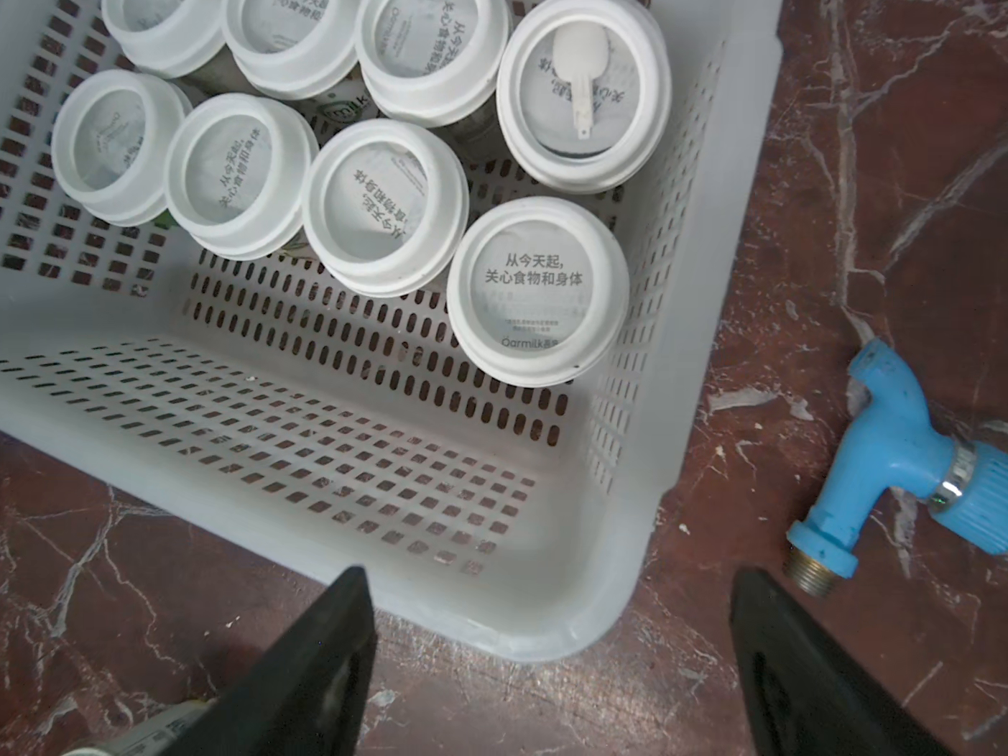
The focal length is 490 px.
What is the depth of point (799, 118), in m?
0.26
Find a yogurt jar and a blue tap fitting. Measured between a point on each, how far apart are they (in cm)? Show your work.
Yogurt jar: at (538, 293), depth ≈ 19.6 cm
Blue tap fitting: at (988, 494), depth ≈ 19.1 cm
Offset in the image plane ≈ 19.3 cm
Depth offset = 19.6 - 19.1 = 0.5 cm
Distance = √(offset in the image plane² + depth offset²) = √(19.3² + 0.5²) = 19.3 cm
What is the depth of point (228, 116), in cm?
22.6
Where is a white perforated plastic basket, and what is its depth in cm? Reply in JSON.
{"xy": [294, 409], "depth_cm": 25.4}
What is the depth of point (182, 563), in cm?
29.2
